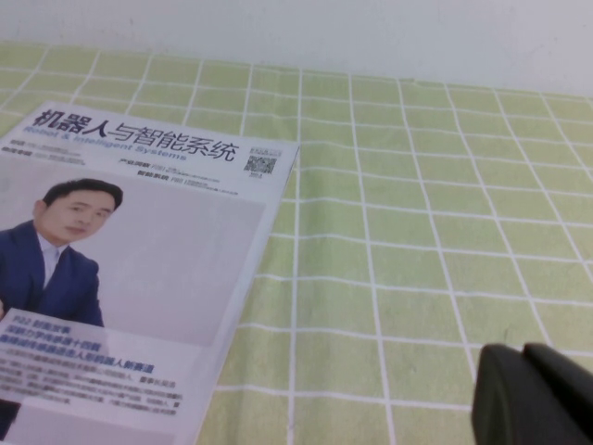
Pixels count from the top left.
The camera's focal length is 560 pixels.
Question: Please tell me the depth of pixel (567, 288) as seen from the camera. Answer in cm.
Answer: 35.5 cm

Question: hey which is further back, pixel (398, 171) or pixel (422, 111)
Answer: Pixel (422, 111)

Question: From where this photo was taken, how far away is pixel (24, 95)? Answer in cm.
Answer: 46.9 cm

